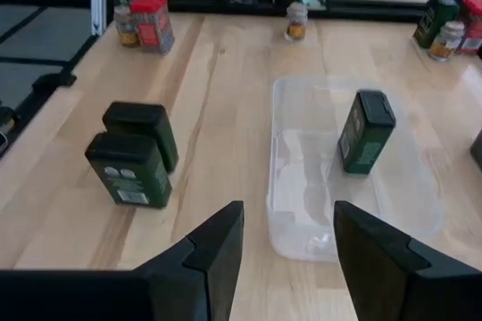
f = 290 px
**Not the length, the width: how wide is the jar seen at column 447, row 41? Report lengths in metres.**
0.039m.

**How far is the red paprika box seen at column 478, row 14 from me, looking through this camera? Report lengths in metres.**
0.482m.

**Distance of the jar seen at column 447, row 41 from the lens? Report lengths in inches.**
19.7in.

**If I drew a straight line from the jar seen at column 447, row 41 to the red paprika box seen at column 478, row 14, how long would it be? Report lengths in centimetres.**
5.8cm.

